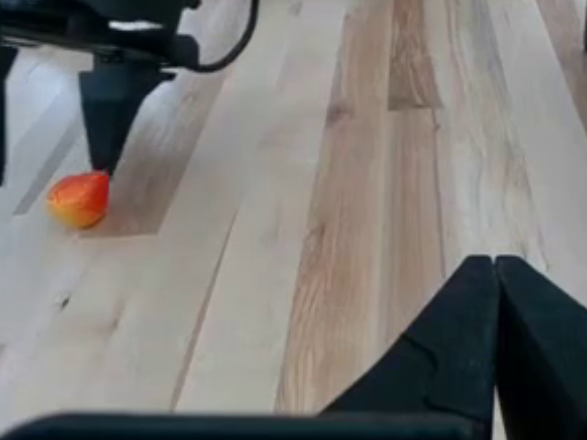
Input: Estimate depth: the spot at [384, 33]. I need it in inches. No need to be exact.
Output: 22 in
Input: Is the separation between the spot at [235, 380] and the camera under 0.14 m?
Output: no
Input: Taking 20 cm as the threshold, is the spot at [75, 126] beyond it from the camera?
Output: yes
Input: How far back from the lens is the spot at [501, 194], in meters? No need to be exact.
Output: 0.37 m
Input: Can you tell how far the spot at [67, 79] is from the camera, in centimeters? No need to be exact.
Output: 58 cm
